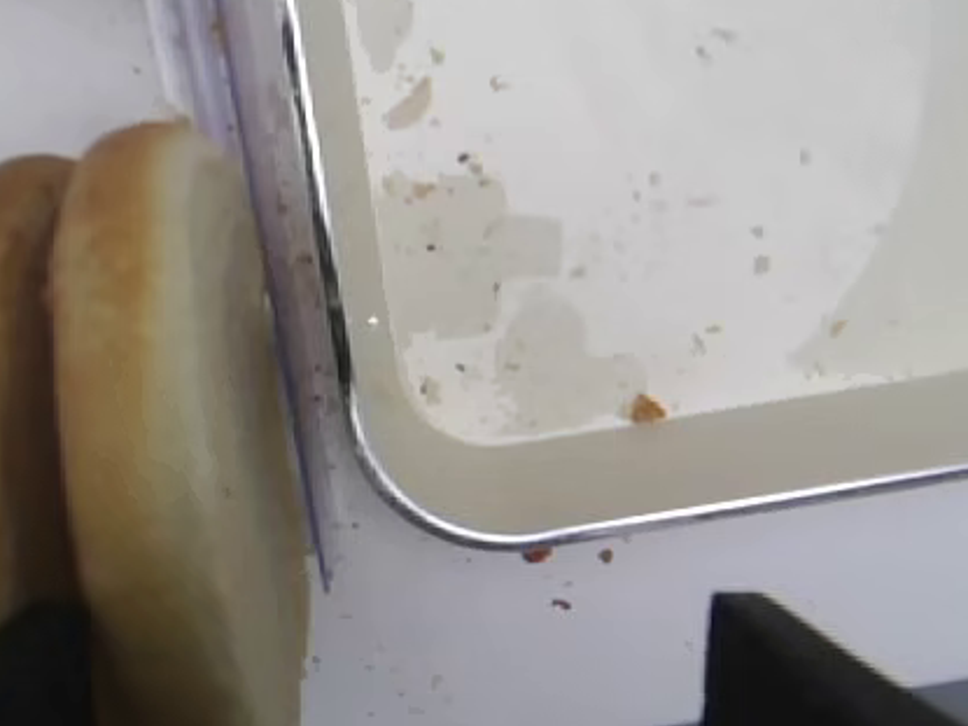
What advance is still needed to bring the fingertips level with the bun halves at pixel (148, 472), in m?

0.005 m or so.

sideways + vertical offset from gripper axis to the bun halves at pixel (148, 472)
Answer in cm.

You'd move 2.6 cm to the left and 2.2 cm up.

